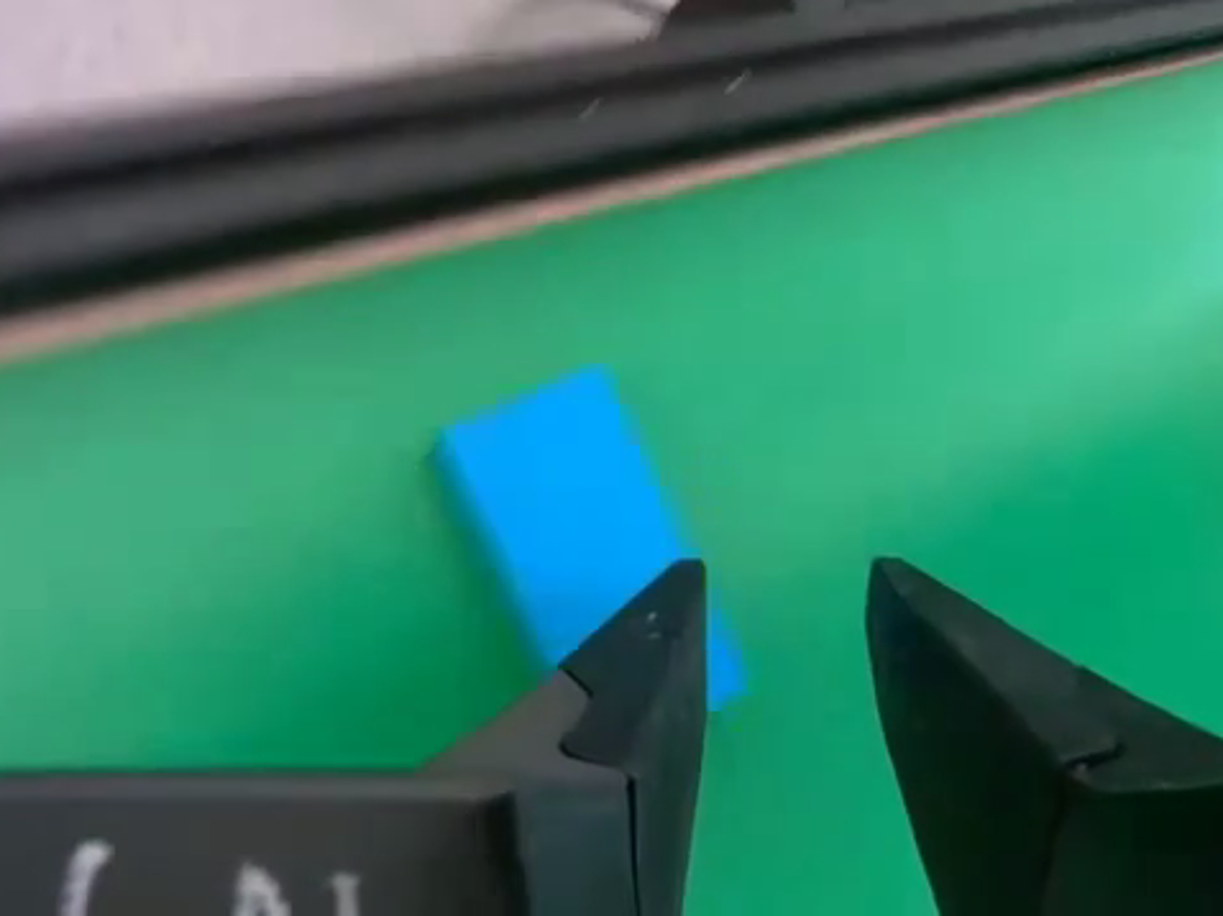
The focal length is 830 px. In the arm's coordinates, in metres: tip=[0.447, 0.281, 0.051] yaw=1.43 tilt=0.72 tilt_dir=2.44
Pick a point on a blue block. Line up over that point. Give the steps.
Blue block: pixel (566, 515)
Going straight down, the gripper lands at: (682, 622)
Gap right in the picture ~ -0.022 m
Gap up in the picture ~ 0.015 m
Picture right, in the arm's axes = (cos(yaw), sin(yaw)) = (cos(1.43), sin(1.43)) = (0.140, 0.990)
Picture up, in the arm's axes = (-sin(yaw), cos(yaw)) = (-0.990, 0.140)
Move = gap right * picture right + gap up * picture up = -0.022 * (0.140, 0.990) + 0.015 * (-0.990, 0.140) = (-0.018, -0.020) m
Goal = tip + move = (0.447, 0.281) + (-0.018, -0.020) = (0.429, 0.261) m
Distance to move = sqrt((-0.018)**2 + (-0.020)**2) = 0.027 m
Lined up before the move (within 0.02 m)? 0.027 >= 0.02, so no
